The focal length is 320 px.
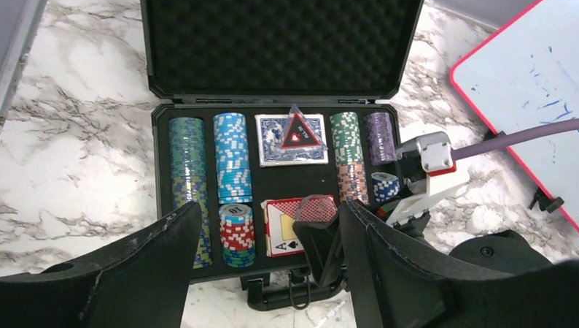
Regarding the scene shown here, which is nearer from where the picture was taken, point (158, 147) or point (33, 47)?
point (158, 147)

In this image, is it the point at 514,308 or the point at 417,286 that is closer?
the point at 514,308

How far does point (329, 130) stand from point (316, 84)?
66 mm

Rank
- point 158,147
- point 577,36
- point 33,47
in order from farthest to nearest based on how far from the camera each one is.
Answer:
point 577,36 > point 33,47 > point 158,147

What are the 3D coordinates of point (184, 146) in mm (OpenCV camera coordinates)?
(-119, -20, 355)

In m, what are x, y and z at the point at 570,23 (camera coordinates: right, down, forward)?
(0.410, -0.204, 0.463)

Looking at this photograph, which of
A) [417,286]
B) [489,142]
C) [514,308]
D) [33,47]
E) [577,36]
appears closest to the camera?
[514,308]

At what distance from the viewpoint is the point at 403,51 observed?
0.431 meters

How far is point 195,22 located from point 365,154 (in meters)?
0.269

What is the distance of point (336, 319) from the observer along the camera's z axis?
1.453 ft

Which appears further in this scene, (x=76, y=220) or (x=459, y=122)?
(x=459, y=122)

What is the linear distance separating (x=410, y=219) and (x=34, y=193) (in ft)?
1.346

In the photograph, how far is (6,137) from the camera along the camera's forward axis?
36.3cm

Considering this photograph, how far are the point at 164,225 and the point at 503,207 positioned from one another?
0.627m

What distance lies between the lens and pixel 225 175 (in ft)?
1.191

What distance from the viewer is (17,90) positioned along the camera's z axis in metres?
0.374

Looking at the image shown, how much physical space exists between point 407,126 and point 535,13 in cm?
24.3

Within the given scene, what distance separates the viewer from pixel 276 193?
39.1 cm

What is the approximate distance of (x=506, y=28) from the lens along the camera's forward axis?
49.3 centimetres

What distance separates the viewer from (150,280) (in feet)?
0.292

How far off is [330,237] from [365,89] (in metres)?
0.254

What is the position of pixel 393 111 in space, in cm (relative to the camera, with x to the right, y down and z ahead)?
(15.2, -7.7, 46.2)

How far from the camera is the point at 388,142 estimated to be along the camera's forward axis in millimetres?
431
